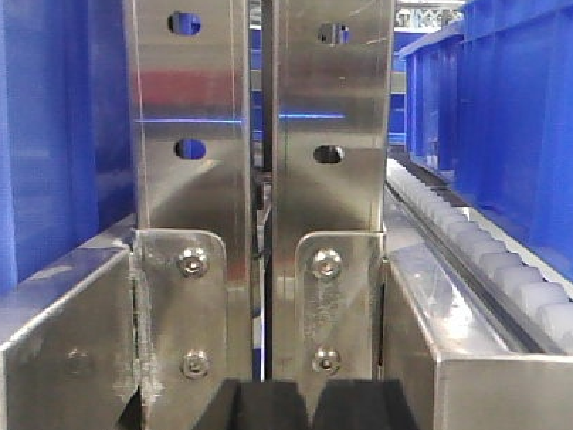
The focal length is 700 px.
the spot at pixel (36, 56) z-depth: 27.6 cm.
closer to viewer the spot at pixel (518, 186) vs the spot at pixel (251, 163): The spot at pixel (251, 163).
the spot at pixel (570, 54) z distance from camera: 32.1 cm.
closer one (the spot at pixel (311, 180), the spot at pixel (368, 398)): The spot at pixel (368, 398).
